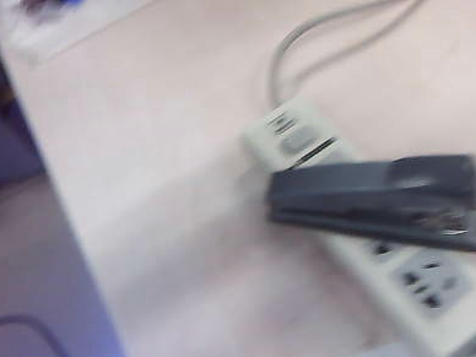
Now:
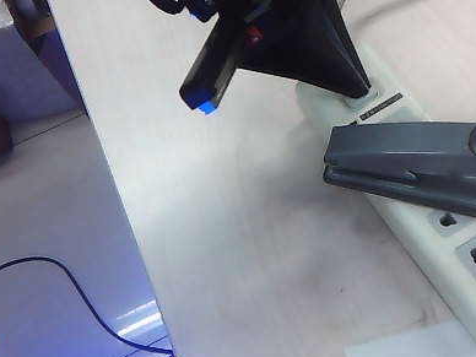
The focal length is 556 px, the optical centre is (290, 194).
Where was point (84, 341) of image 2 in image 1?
out of view
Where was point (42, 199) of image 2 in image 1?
[14, 262]
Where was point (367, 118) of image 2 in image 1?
[306, 162]
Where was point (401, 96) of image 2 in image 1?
[334, 140]
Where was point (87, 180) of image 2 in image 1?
[59, 240]
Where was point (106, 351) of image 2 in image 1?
out of view
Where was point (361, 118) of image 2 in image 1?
[300, 162]
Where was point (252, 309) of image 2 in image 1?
[212, 347]
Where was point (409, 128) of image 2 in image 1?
[337, 169]
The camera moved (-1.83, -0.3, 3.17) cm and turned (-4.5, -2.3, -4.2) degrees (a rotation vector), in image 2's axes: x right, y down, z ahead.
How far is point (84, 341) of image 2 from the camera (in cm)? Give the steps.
Same point in image 1: out of view, so can't triangulate
Depth ≈ 102.9 cm
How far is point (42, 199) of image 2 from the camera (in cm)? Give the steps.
Same point in image 1: (14, 262)
Lens distortion: small
With the camera's turn undone = (14, 262) rotated by (4.5, 2.3, 4.2) degrees = (40, 198)
Parallax in x = 40 - 42 = -2 px, too small to triangulate
Depth ≈ 117.1 cm
